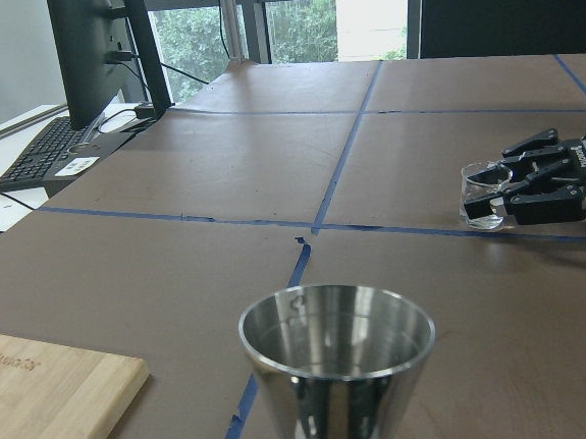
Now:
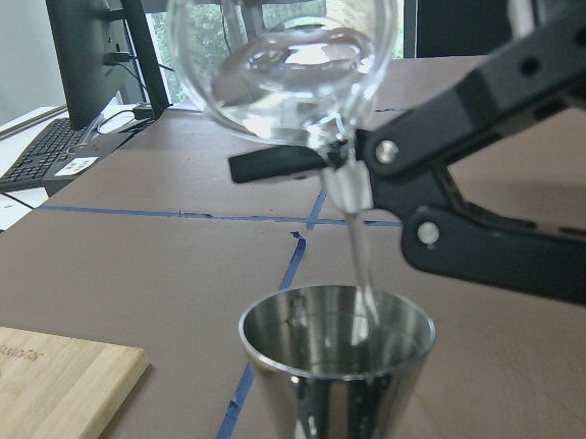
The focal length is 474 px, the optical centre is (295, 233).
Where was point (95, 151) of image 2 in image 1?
[96, 151]
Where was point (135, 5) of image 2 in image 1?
[137, 2]
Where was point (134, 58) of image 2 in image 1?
[135, 57]
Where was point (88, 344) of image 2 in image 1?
[86, 354]
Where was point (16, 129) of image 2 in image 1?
[16, 128]
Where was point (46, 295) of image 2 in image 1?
[44, 301]
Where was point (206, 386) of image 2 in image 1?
[208, 399]
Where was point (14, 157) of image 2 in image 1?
[14, 156]
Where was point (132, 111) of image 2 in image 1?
[134, 110]
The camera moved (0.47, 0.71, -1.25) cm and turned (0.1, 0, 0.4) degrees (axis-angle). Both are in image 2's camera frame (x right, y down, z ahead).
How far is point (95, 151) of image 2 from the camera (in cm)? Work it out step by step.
Match in image 1: (96, 151)
Lens distortion: small
Without the rotation = (96, 151) rotated by (-0.1, 0, -0.4) degrees = (95, 153)
Shift in y = 153 − 151 = 2 px, too small to triangulate
Estimated depth ≈ 93.5 cm
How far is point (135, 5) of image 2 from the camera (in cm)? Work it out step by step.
Match in image 1: (137, 2)
Lens distortion: small
Without the rotation = (137, 2) rotated by (-0.1, 0, -0.4) degrees = (136, 4)
Shift in x = 136 − 135 = 1 px, too small to triangulate
Estimated depth ≈ 97.2 cm
